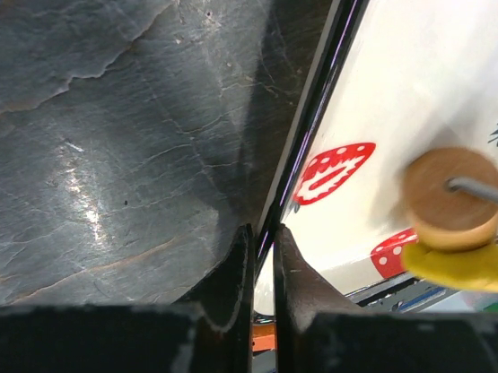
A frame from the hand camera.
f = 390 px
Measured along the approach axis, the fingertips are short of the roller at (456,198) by 2.0 centimeters.
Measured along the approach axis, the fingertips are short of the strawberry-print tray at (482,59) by 4.6 centimeters.
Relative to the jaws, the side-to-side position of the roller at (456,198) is 8.2 centimeters to the right.
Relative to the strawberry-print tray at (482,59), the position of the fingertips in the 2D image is lower.
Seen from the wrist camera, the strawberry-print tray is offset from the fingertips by 8.1 centimeters to the right.
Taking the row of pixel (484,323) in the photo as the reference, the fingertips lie above it.
